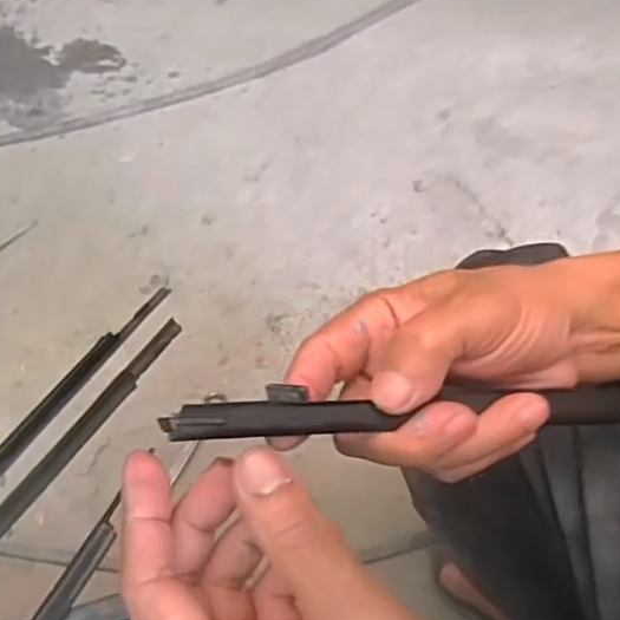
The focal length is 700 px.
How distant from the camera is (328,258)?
999 millimetres

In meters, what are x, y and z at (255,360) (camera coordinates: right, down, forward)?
(-0.071, 0.066, 0.859)

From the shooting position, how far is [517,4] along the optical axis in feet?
4.67

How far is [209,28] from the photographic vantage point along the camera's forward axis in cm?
131.9

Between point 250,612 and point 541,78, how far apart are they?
4.021 feet

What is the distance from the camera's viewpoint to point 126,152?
1.08m

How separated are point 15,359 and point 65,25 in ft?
2.32

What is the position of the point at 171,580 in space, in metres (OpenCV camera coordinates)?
(-0.043, 0.084, 0.203)

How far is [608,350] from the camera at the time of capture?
326 mm

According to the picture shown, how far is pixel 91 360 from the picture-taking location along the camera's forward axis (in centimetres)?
52.2

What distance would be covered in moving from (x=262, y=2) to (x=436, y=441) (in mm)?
1286

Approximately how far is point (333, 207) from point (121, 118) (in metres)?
0.37

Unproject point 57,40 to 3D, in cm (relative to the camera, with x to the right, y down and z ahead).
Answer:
(-44.3, -45.4, 124.5)

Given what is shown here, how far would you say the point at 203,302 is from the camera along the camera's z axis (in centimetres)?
91.2

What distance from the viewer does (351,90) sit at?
1242 mm

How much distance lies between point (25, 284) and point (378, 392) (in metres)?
0.75

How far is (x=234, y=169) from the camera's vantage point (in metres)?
1.09

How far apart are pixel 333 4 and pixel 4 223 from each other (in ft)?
2.55
